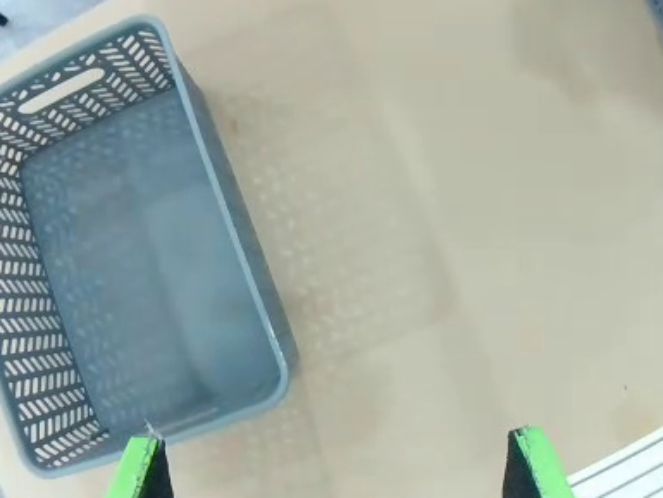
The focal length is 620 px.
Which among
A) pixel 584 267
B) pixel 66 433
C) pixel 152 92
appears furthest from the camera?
pixel 152 92

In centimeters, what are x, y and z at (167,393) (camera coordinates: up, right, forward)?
(-12.9, -14.6, 53.3)

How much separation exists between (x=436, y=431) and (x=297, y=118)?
30.1 cm

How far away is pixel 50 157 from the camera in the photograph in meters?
0.561

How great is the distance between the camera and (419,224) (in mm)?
530

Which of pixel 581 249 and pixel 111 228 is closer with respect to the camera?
pixel 581 249

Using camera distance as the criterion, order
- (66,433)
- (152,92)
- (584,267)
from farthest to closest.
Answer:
(152,92) > (584,267) > (66,433)

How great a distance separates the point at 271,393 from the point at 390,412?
0.145 m

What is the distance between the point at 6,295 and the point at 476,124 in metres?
0.431

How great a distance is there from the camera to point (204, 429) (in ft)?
1.348

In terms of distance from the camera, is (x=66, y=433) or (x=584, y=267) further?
(x=584, y=267)

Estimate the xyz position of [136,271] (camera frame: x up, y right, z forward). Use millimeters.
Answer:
(-20, -176, 545)

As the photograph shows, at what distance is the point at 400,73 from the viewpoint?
1.776ft

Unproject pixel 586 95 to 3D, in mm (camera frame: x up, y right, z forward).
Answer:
(139, 233, 525)

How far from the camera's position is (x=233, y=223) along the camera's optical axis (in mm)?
417

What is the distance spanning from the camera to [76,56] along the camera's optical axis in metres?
0.444

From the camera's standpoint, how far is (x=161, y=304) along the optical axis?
0.541 m

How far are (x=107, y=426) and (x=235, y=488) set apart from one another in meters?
0.131

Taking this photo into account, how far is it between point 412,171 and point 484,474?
0.272 metres

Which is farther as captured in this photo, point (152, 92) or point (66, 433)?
point (152, 92)

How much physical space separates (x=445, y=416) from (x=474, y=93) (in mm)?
283

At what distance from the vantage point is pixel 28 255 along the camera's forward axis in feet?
1.739

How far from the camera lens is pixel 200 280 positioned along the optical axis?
0.540 metres
